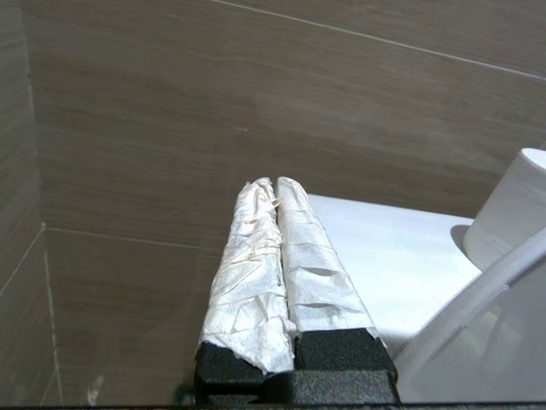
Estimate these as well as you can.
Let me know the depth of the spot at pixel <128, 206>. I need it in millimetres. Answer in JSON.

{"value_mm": 507}

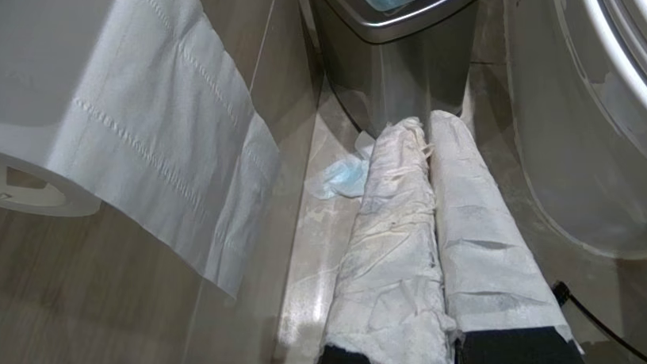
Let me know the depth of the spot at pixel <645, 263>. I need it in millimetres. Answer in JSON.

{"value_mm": 656}

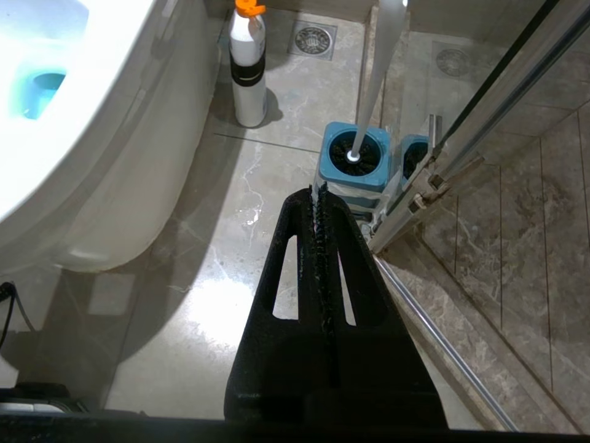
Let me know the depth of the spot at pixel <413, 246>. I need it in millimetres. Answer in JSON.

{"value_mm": 681}

